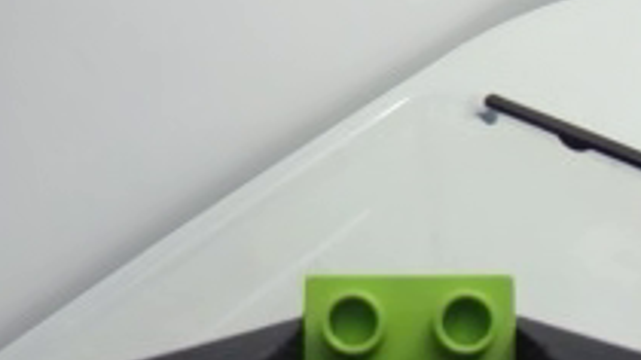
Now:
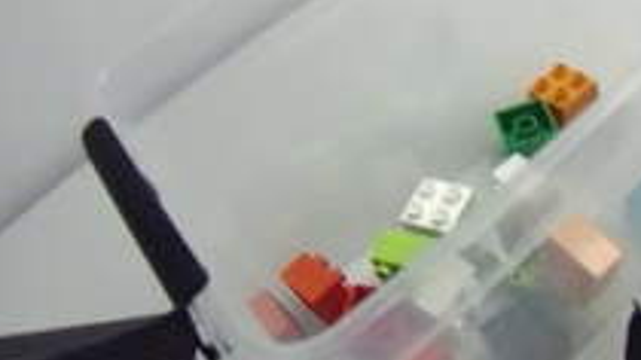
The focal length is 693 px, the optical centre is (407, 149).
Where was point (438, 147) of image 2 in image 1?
out of view
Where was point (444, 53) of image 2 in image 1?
hidden
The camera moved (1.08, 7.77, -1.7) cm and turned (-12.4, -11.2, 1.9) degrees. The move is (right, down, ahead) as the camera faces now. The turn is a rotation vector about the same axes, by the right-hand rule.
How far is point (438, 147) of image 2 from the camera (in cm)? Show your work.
Same point in image 1: out of view, so can't triangulate
Depth by eye ≈ 39.9 cm
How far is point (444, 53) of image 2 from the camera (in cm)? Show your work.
Same point in image 1: hidden, so can't triangulate
Depth by eye ≈ 37.3 cm
